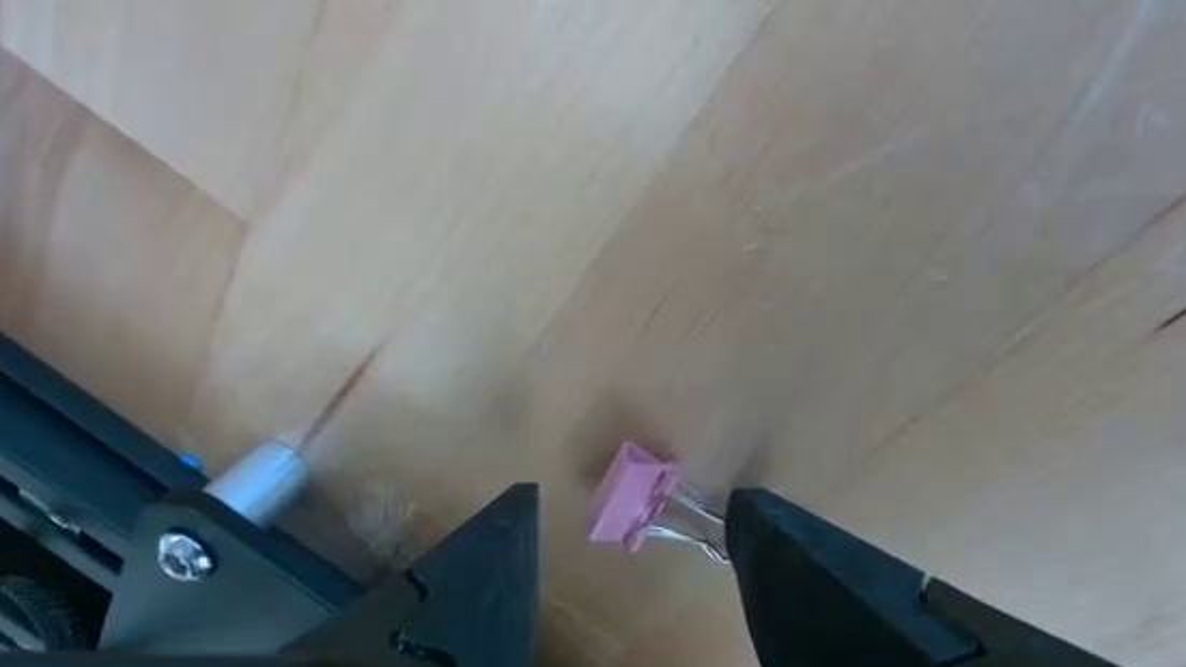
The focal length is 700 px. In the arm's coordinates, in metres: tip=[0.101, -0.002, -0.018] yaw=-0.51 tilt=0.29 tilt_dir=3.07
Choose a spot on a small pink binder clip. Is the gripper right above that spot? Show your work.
Small pink binder clip: pixel (629, 500)
Going straight down, the gripper lands at: (621, 515)
Error right in the picture ~ 0.001 m
Error up in the picture ~ 0.006 m
Picture right, in the arm's axes = (cos(yaw), sin(yaw)) = (cos(-0.51), sin(-0.51)) = (0.873, -0.488)
Picture up, in the arm's axes = (-sin(yaw), cos(yaw)) = (0.488, 0.873)
Move = error right * picture right + error up * picture up = 0.001 * (0.873, -0.488) + 0.006 * (0.488, 0.873) = (0.004, 0.005) m
New position = tip + move = (0.101, -0.002) + (0.004, 0.005) = (0.105, 0.003) m
Distance to move = sqrt(0.004**2 + 0.005**2) = 0.006 m
Lined up (within 0.02 m)? 0.006 < 0.02, so yes
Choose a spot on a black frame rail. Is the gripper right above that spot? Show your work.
Black frame rail: pixel (33, 399)
Going straight down, the gripper lands at: (621, 515)
Error right in the picture ~ -0.108 m
Error up in the picture ~ 0.011 m
Picture right, in the arm's axes = (cos(yaw), sin(yaw)) = (cos(-0.51), sin(-0.51)) = (0.873, -0.488)
Picture up, in the arm's axes = (-sin(yaw), cos(yaw)) = (0.488, 0.873)
Move = error right * picture right + error up * picture up = -0.108 * (0.873, -0.488) + 0.011 * (0.488, 0.873) = (-0.089, 0.062) m
New position = tip + move = (0.101, -0.002) + (-0.089, 0.062) = (0.012, 0.060) m
Distance to move = sqrt((-0.089)**2 + 0.062**2) = 0.108 m
Lined up (within 0.02 m)? 0.108 >= 0.02, so no
